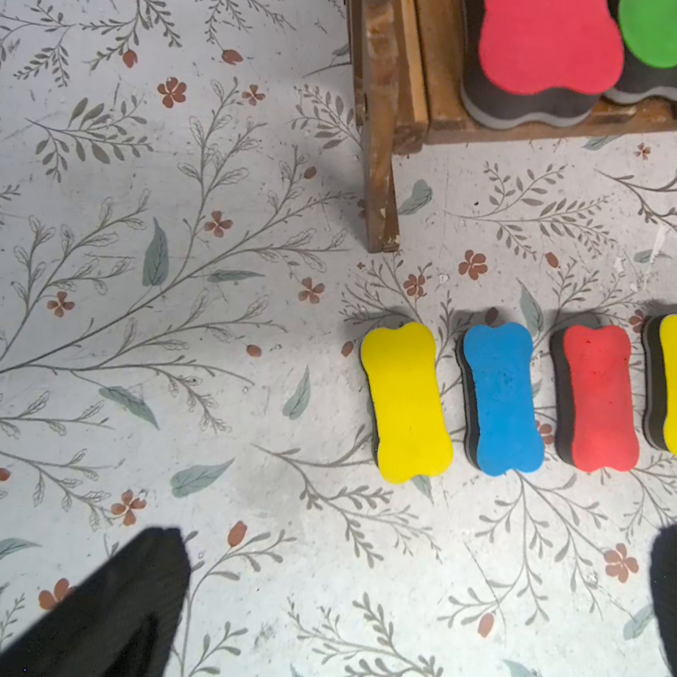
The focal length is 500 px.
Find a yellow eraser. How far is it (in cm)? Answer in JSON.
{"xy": [398, 352], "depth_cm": 25.3}
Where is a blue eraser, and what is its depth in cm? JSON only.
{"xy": [496, 349], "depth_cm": 26.1}
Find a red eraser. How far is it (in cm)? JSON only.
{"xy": [551, 39], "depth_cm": 12.2}
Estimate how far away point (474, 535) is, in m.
0.259
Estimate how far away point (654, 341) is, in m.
0.277
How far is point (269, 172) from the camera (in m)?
0.283
